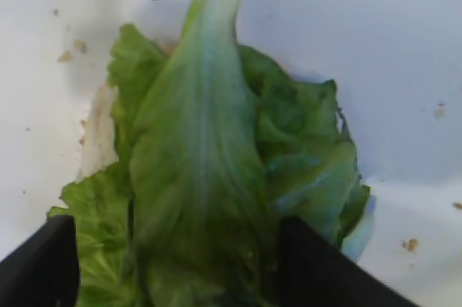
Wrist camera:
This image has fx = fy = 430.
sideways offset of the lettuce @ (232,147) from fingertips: 1.4 cm to the right
